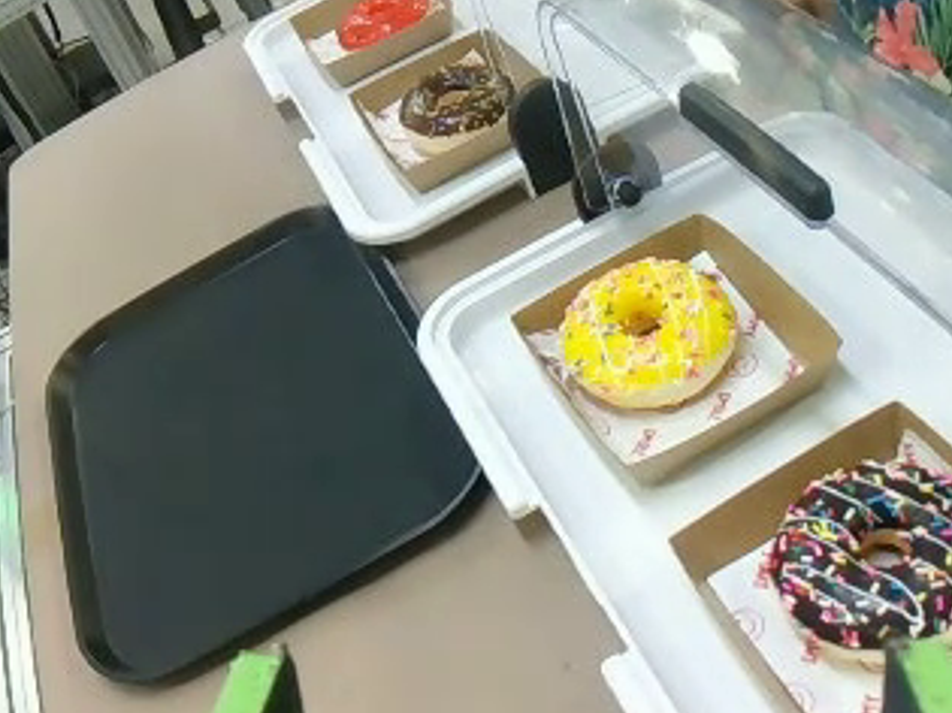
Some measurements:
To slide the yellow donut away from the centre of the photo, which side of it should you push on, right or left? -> left
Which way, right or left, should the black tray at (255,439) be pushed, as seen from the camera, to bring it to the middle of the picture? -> right
